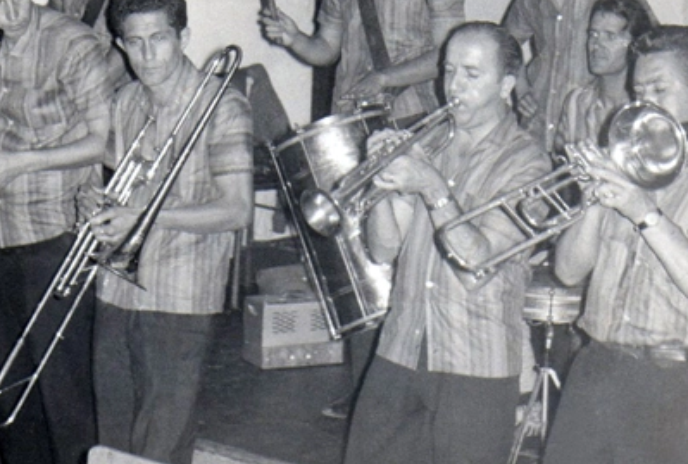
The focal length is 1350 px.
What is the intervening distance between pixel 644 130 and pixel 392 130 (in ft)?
2.48

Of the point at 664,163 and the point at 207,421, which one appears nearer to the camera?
the point at 664,163

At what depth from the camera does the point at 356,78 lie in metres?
5.34

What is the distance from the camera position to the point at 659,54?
3.30 m

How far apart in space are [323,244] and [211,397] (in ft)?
5.20

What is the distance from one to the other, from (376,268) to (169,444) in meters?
0.82

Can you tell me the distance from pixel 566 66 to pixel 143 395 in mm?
2314

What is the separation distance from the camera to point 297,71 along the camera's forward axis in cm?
822

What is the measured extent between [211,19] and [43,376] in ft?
11.7

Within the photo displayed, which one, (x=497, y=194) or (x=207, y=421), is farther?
(x=207, y=421)

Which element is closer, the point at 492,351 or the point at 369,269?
the point at 492,351

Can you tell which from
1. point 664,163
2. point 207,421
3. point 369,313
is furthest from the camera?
point 207,421

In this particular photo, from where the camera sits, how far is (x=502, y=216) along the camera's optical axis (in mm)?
3517

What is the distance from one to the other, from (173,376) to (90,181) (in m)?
0.84

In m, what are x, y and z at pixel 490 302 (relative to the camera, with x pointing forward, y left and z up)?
(3.55, -0.38, -0.19)

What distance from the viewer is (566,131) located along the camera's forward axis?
16.9ft

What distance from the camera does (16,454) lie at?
4.67 metres

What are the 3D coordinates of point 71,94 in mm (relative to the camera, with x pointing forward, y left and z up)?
(4457, 905, 458)

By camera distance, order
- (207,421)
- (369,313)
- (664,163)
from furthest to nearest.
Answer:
(207,421) > (369,313) > (664,163)

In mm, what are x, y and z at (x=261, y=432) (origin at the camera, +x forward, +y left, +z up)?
(5139, 315, -761)

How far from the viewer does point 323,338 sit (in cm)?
613

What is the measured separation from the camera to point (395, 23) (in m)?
5.21

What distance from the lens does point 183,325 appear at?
407 centimetres
